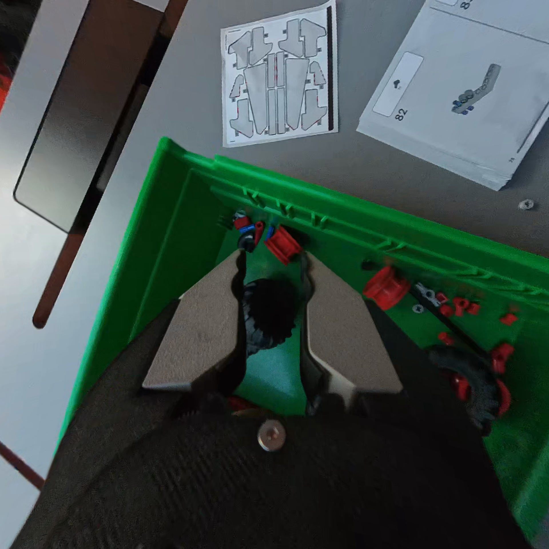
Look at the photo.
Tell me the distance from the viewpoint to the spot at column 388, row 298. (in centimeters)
About 17.7 cm.
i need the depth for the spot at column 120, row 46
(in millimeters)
About 249 mm.
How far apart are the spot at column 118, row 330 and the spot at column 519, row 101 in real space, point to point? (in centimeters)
About 34.1 cm.
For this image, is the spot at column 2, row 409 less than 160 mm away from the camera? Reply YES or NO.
NO.
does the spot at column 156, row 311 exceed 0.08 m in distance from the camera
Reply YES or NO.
YES.
